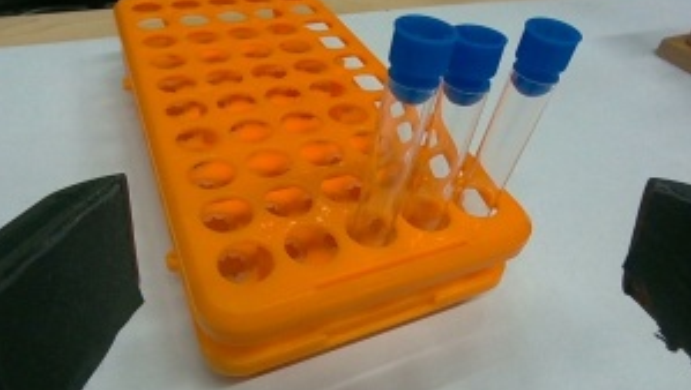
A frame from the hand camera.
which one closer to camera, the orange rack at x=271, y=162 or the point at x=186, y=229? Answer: the point at x=186, y=229
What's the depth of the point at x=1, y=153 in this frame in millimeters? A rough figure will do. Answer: 253 mm
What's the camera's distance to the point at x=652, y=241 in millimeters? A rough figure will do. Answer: 82 mm
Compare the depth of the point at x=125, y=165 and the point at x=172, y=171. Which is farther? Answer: the point at x=125, y=165
